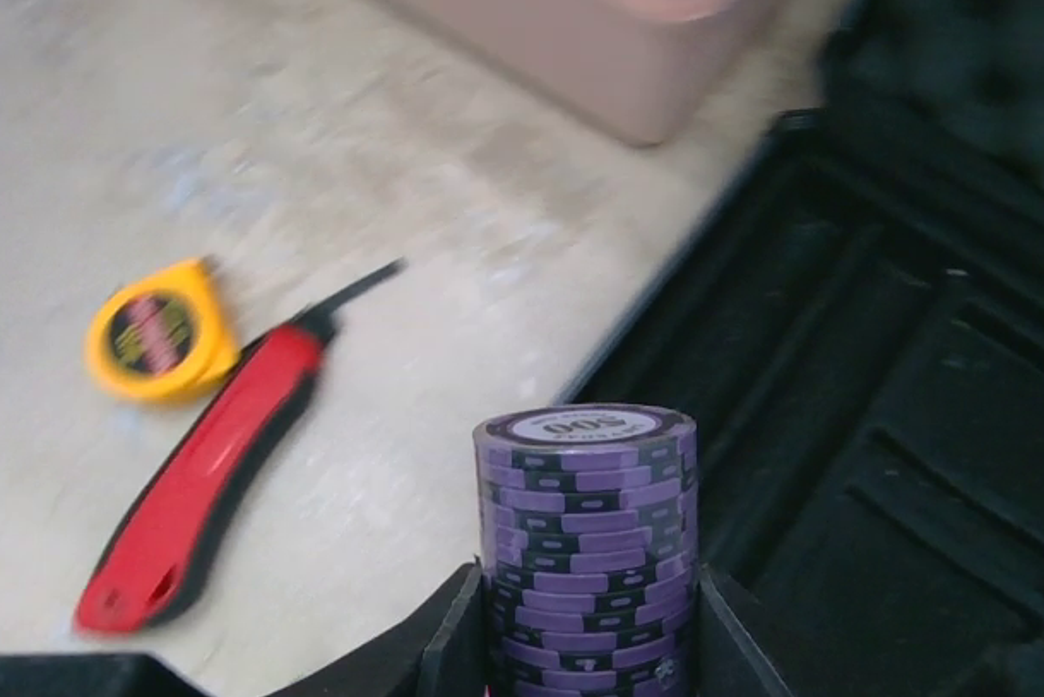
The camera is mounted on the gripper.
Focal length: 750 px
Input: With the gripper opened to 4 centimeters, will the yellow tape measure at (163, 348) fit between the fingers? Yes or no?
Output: no
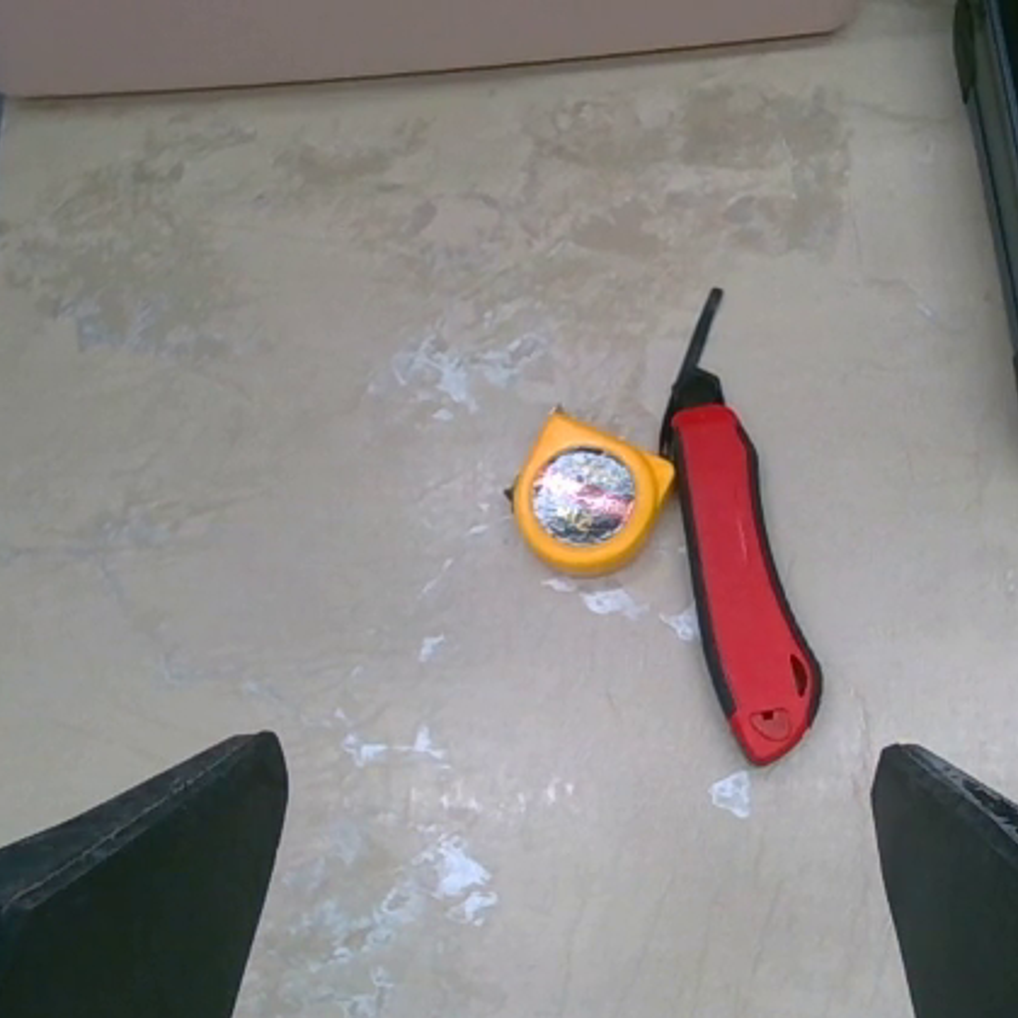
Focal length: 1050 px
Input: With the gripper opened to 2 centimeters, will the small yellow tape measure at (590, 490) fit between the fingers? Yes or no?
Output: no
